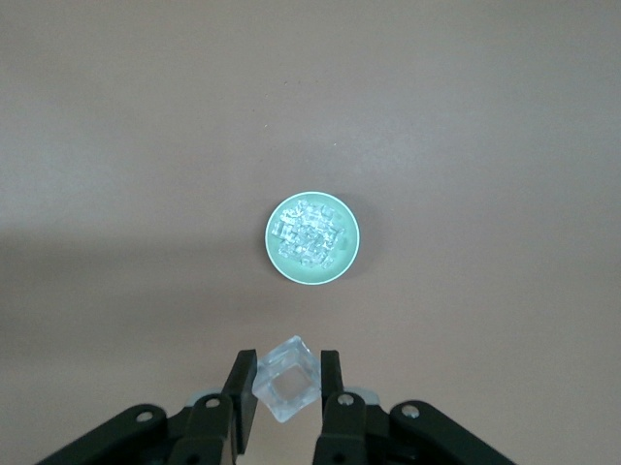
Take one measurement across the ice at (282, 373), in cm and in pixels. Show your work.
True size ≈ 2.7 cm
Opposite edges: (268, 354), (307, 405)
Size in the image = √((307 − 268)² + (405 − 354)²) = 64 px
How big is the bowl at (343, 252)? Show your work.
True size ≈ 13.8 cm
Opposite edges: (265, 238), (359, 238)
Size in the image = 359 − 265 = 94 px
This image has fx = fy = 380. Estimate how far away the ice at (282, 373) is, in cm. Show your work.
Depth = focal length × true size ÷ size in the image = 380 × 2.7 ÷ 64 = 16.0 cm
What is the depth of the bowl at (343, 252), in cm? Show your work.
Depth = focal length × true size ÷ size in the image = 380 × 13.8 ÷ 94 = 55.8 cm
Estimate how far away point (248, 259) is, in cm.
59.6
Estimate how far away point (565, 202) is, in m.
0.584
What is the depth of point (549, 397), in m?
0.622
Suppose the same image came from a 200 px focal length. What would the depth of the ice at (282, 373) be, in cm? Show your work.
Depth = focal length × true size ÷ size in the image = 200 × 2.7 ÷ 64 = 8.4 cm
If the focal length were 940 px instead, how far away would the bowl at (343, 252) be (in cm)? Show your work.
Depth = focal length × true size ÷ size in the image = 940 × 13.8 ÷ 94 = 138.0 cm
